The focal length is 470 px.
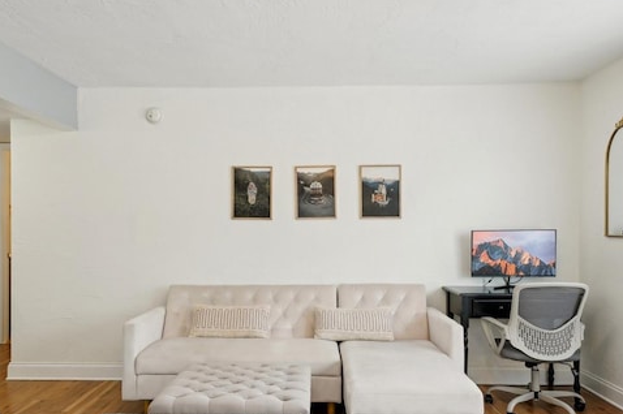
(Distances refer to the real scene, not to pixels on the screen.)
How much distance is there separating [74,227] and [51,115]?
0.97 metres

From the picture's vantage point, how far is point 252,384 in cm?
249

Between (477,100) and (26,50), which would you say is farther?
(477,100)

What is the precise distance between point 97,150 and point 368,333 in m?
2.77

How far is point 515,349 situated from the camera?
3.28 m

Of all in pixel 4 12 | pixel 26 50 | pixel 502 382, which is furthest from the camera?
pixel 502 382

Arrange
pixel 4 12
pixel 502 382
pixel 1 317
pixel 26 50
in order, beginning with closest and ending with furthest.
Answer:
pixel 4 12
pixel 26 50
pixel 502 382
pixel 1 317

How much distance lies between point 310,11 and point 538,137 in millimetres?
2462

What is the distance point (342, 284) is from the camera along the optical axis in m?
3.99

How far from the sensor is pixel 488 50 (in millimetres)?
3336

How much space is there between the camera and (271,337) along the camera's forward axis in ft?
12.2

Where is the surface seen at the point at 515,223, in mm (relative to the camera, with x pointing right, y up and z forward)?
(1731, -143, 4103)

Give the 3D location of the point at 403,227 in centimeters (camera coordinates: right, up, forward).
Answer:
(78, -18, 408)

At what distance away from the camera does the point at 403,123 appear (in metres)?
4.11

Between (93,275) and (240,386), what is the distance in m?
2.19

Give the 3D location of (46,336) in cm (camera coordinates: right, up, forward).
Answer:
(-230, -112, 396)

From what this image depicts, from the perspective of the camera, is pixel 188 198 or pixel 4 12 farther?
pixel 188 198

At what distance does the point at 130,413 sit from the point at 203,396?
1.26m

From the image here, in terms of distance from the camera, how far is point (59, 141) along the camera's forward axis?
4058mm

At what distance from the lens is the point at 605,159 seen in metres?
3.77

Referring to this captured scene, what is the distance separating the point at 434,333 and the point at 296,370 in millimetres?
1271

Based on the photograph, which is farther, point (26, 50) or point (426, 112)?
point (426, 112)

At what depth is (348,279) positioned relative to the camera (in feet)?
13.3
